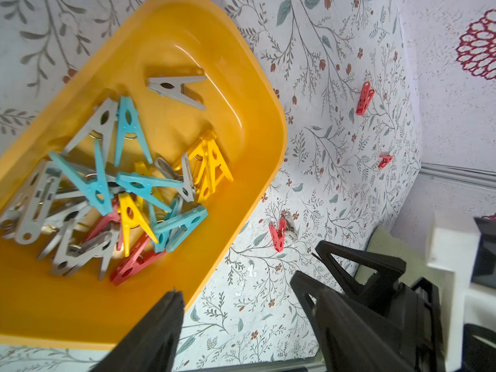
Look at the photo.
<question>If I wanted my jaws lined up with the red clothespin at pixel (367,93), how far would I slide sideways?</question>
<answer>Looks like 22.0 centimeters right.</answer>
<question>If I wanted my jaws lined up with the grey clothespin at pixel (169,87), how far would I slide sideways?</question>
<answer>Looks like 7.8 centimeters left.</answer>
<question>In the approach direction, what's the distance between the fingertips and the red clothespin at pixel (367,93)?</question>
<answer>37.3 centimeters forward.</answer>
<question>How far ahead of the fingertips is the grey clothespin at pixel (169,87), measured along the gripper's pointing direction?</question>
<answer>Roughly 14.5 centimeters.</answer>
